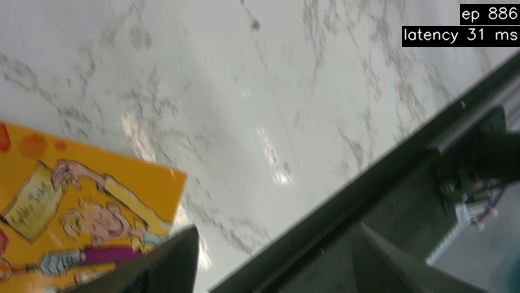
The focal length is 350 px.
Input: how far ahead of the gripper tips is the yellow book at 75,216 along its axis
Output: 2.1cm
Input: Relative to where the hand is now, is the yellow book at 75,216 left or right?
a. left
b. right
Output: a
